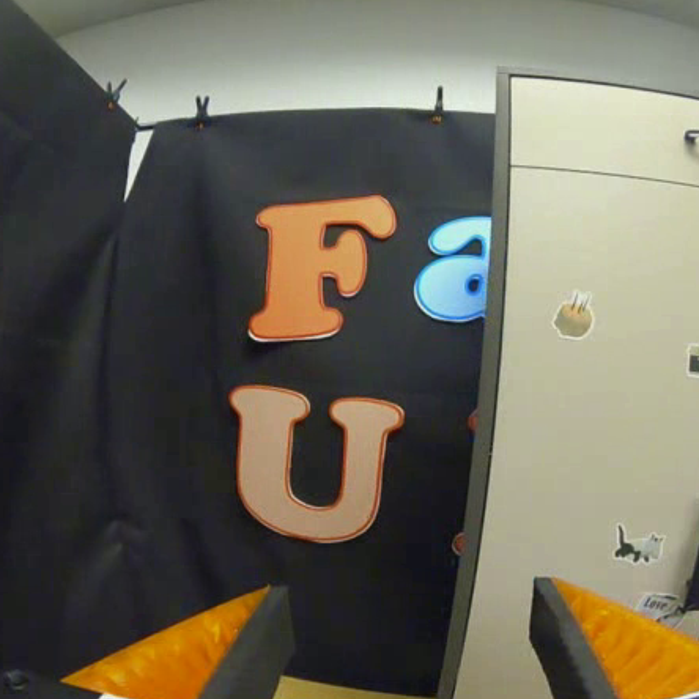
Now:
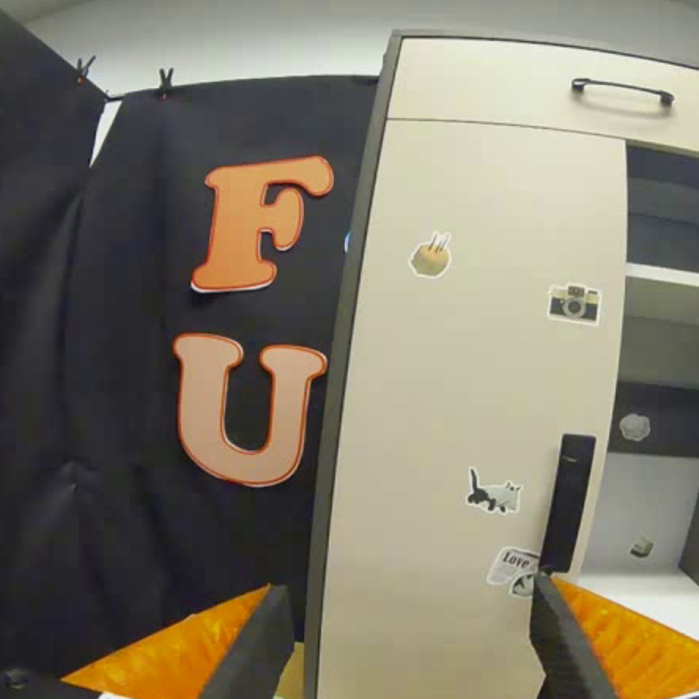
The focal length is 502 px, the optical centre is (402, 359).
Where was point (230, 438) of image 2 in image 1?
[297, 494]
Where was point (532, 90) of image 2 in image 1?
[649, 141]
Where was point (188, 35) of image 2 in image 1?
[218, 61]
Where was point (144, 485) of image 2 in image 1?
[196, 541]
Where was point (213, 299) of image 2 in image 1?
[272, 349]
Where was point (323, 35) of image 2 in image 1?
[362, 65]
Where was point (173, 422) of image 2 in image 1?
[231, 478]
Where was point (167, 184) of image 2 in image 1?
[212, 223]
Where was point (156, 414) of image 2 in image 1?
[208, 470]
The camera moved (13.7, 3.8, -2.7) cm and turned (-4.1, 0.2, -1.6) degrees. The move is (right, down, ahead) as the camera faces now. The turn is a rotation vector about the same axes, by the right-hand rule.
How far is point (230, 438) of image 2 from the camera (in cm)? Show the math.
Same point in image 1: (297, 494)
Lens distortion: too large to triangulate
Depth by eye ≈ 102.7 cm
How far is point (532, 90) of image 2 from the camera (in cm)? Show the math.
Same point in image 1: (649, 141)
Lens distortion: too large to triangulate
Depth by eye ≈ 47.7 cm
